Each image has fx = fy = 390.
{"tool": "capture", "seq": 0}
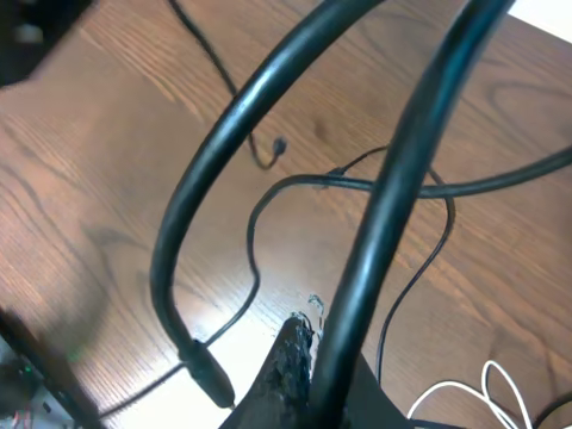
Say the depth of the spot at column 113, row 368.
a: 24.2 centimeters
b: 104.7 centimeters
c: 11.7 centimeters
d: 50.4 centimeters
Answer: d: 50.4 centimeters
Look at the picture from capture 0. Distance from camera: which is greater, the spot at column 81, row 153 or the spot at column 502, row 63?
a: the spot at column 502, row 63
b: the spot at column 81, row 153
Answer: b: the spot at column 81, row 153
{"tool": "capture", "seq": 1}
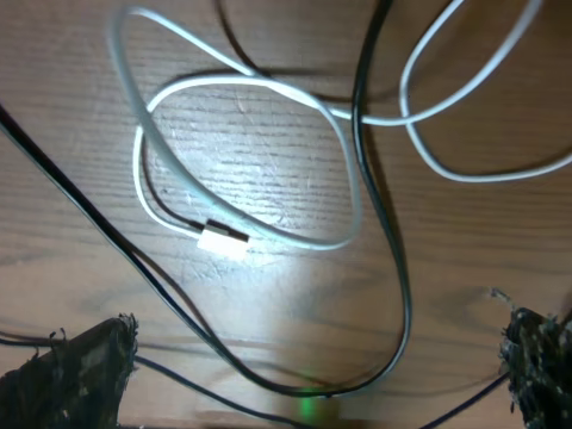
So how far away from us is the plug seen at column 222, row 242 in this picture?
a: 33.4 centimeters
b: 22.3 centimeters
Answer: b: 22.3 centimeters
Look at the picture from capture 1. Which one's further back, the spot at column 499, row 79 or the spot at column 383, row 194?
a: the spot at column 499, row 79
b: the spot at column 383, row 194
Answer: b: the spot at column 383, row 194
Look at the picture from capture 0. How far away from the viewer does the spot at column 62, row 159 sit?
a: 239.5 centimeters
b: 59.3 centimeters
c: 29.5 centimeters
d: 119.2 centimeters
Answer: b: 59.3 centimeters
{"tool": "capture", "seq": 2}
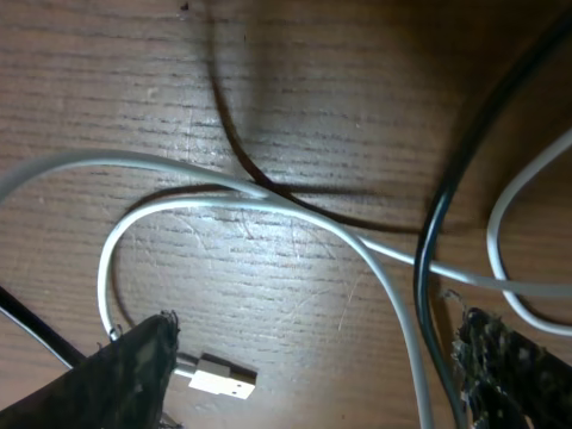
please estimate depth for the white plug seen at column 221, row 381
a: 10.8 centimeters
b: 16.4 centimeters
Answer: b: 16.4 centimeters
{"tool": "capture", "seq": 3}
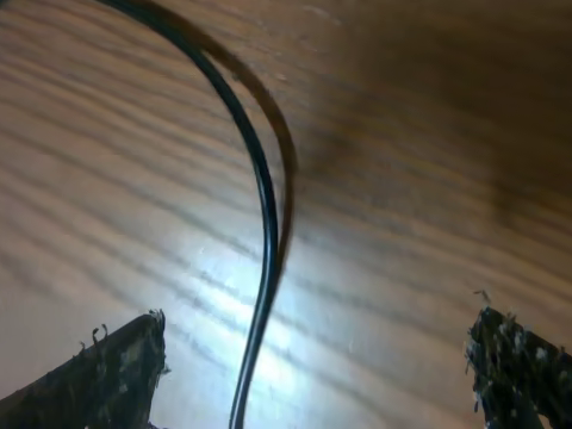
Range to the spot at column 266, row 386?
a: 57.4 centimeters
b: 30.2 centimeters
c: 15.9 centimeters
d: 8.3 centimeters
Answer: c: 15.9 centimeters
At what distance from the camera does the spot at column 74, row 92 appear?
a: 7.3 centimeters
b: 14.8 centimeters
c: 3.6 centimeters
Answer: b: 14.8 centimeters
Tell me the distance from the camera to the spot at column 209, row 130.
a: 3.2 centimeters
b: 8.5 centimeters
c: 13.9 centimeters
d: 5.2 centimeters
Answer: c: 13.9 centimeters
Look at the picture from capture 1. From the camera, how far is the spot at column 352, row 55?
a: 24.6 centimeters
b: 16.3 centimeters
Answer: b: 16.3 centimeters
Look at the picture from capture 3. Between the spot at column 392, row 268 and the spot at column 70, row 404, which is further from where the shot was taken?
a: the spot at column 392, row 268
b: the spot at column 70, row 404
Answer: a: the spot at column 392, row 268
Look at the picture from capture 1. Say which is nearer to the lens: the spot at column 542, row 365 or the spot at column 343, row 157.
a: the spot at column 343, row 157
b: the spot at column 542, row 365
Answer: b: the spot at column 542, row 365
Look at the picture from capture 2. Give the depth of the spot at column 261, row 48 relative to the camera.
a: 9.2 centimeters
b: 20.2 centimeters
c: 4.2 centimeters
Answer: a: 9.2 centimeters
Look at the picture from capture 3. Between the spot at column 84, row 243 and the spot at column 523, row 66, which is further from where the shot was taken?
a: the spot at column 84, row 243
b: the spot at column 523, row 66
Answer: a: the spot at column 84, row 243
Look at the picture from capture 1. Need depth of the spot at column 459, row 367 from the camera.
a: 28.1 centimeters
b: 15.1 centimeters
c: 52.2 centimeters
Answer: a: 28.1 centimeters
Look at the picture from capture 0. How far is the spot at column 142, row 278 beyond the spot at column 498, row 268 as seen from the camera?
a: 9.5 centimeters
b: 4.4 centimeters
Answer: a: 9.5 centimeters
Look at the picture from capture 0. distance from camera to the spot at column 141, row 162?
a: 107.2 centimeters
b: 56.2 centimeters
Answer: b: 56.2 centimeters
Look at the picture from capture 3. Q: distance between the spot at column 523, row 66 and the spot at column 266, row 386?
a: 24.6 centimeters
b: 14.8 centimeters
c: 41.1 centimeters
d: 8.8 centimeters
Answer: b: 14.8 centimeters
